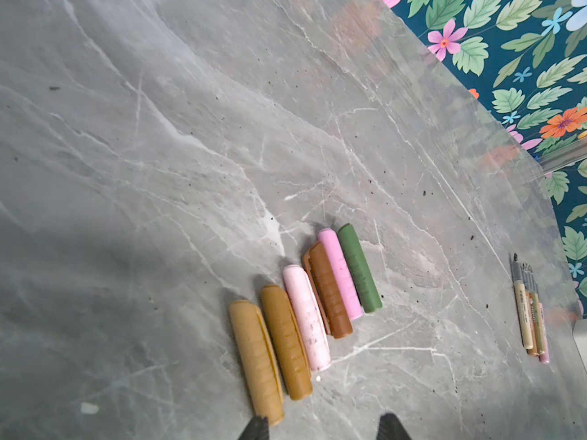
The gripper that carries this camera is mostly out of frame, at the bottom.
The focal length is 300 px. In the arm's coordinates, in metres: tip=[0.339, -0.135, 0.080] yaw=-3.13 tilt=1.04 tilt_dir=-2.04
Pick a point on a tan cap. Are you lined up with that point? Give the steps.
Tan cap: pixel (257, 361)
Where the gripper would land if lowered straight down: (232, 423)
Offset right in the picture ≈ 0.004 m
Offset up in the picture ≈ 0.026 m
Picture right, in the arm's axes = (cos(yaw), sin(yaw)) = (cos(-3.13), sin(-3.13)) = (-1.000, -0.012)
Picture up, in the arm's axes = (-sin(yaw), cos(yaw)) = (0.012, -1.000)
Move = offset right × picture right + offset up × picture up = 0.004 × (-1.000, -0.012) + 0.026 × (0.012, -1.000) = (-0.004, -0.026) m
New position = tip + move = (0.339, -0.135) + (-0.004, -0.026) = (0.335, -0.161) m
Distance to move = √((-0.004)² + (-0.026)²) = 0.026 m
Lined up (within 0.02 m)? 0.026 ≥ 0.02, so no
